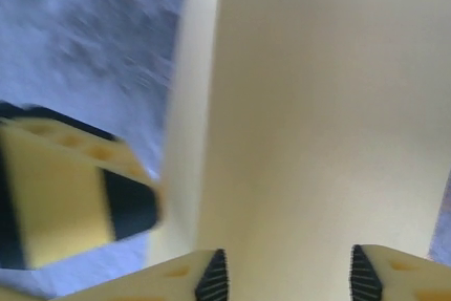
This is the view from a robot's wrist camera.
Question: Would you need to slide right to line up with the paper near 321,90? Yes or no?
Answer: Yes

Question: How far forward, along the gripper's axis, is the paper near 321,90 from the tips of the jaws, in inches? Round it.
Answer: Around 3 in to go.

